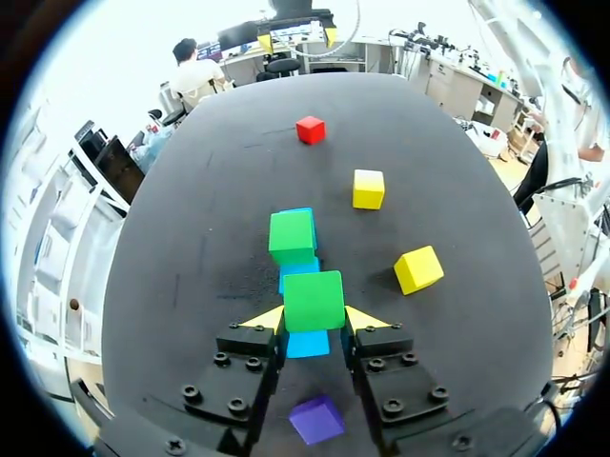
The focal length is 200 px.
(1) What would you say the width of the green cube at pixel 315,307 is (cm)? Tell me briefly.
Solution: Somewhere near 3.0 cm.
(2) Give me the depth of the yellow cube at pixel 417,268. In cm, please. Tell me briefly.
Solution: The camera is 14.6 cm from the yellow cube at pixel 417,268.
(3) Hey, which is nearer the camera, the red cube at pixel 310,128 or the green cube at pixel 315,307? Tell me briefly.
Solution: It's the green cube.
(4) What distance is there between the red cube at pixel 310,128 and the green cube at pixel 315,307 (cm)? Tell me briefly.
Solution: I get 24.4 cm.
